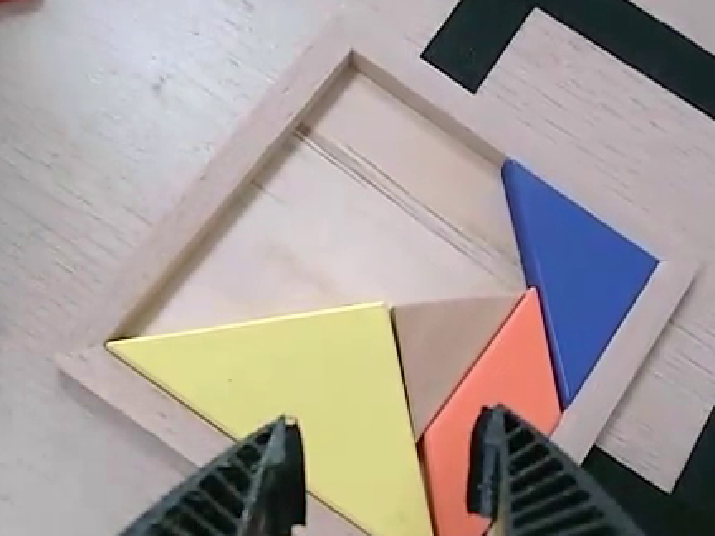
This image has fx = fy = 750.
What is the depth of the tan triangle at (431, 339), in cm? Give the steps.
Physical size ≈ 2.4 cm
Endpoints: (392, 310), (471, 368)
Size in pixels = √((471 - 392)² + (368 - 310)²) = 98 px
Distance from the camera = focal length × physical size / size in pixels = 750 × 2.4 / 98 = 18.4 cm
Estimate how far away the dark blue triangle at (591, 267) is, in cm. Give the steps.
Physical size ≈ 3.3 cm
Endpoints: (531, 285), (646, 252)
Size in pixels = √((646 - 531)² + (285 - 252)²) = 120 px
Distance from the camera = focal length × physical size / size in pixels = 750 × 3.3 / 120 = 20.6 cm
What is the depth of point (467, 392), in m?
0.185
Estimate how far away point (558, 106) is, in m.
0.216
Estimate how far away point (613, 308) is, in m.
0.196
